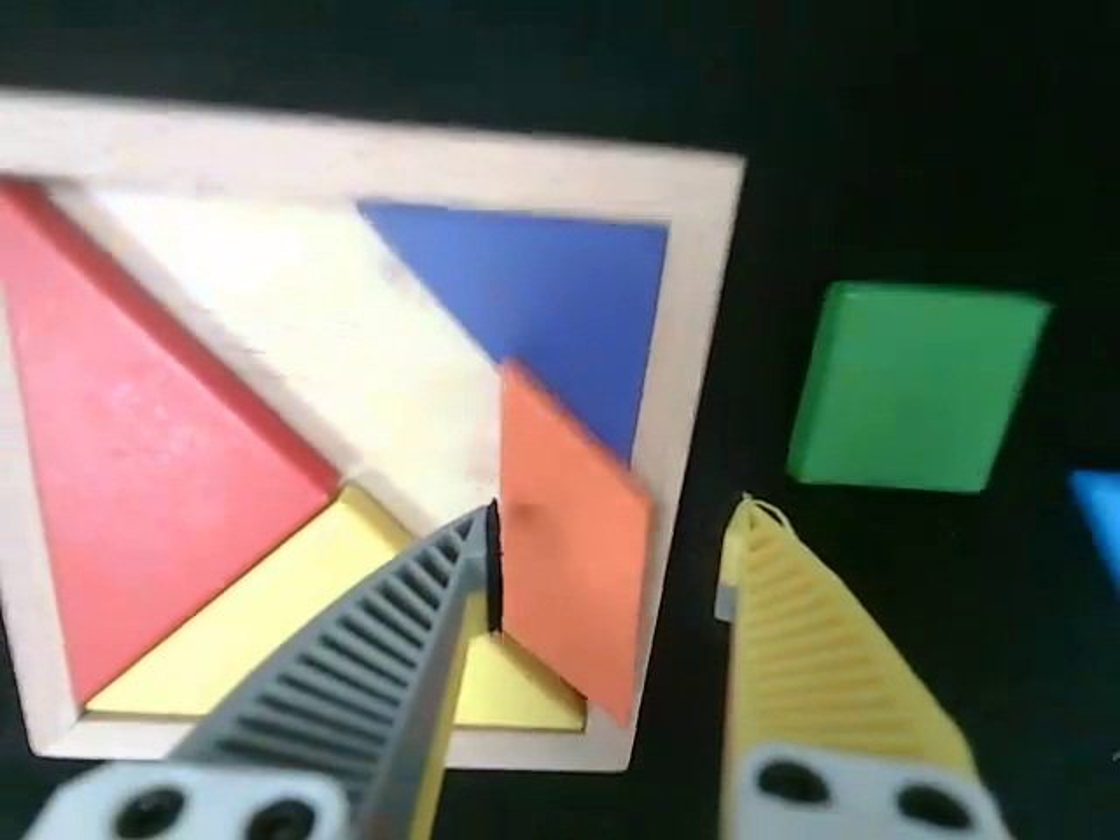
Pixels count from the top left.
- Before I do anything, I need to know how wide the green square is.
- 3.4 centimeters
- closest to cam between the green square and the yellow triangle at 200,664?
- the green square
